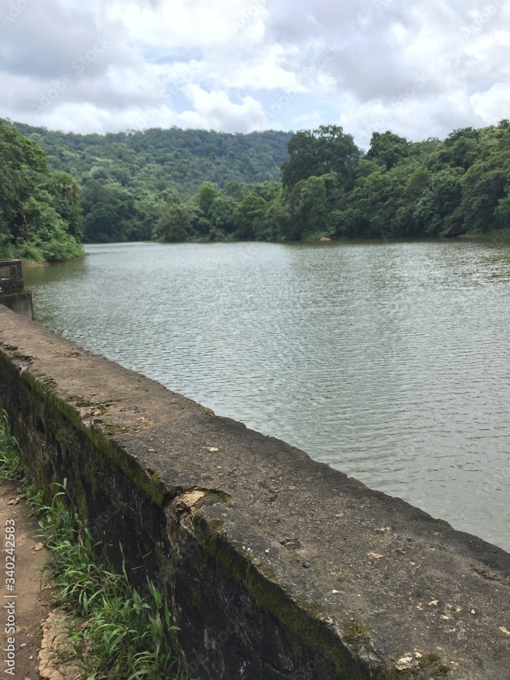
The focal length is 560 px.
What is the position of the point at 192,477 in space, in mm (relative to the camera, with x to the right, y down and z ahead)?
(-212, 469, 1900)

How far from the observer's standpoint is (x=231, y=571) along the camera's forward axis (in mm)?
1444

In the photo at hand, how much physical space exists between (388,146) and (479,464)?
6734 centimetres

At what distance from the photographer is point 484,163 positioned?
143 ft

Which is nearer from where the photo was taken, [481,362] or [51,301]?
[481,362]

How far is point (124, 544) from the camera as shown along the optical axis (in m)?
2.08

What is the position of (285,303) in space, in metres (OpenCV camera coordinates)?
(0.88, -1.04, 15.76)

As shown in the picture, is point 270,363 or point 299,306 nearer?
point 270,363

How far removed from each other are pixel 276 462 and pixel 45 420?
1.41 meters

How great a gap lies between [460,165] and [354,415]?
165 feet

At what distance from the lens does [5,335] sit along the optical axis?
4.39 meters

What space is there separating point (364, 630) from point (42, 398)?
2.24 metres

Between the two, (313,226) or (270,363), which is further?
(313,226)

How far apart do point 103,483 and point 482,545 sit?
1.41 meters

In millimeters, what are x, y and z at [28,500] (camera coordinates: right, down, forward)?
(-1257, 892, 3097)

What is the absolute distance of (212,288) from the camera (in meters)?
20.3

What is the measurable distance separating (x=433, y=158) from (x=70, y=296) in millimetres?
43259

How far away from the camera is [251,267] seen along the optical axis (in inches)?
1153

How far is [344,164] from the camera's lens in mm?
69058

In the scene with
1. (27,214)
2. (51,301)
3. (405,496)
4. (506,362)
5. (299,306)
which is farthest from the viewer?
(27,214)

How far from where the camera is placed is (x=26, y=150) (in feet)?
143

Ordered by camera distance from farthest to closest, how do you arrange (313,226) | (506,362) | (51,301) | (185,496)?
1. (313,226)
2. (51,301)
3. (506,362)
4. (185,496)

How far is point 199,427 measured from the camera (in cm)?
245
